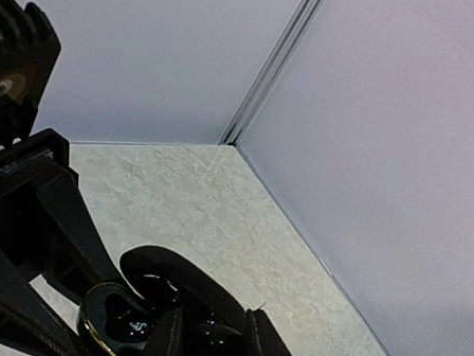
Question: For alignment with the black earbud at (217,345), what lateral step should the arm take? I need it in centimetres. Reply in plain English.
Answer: Roughly 0.1 cm right for the black earbud at (217,345).

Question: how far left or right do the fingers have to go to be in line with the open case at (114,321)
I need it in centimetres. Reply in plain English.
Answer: That's 3.2 cm left.

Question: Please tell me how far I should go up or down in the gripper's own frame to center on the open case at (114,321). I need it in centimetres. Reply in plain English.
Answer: Shift 1.1 cm down to line up.

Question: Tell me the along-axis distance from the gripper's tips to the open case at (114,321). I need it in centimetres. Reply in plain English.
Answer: 0.8 cm from the fingertips.

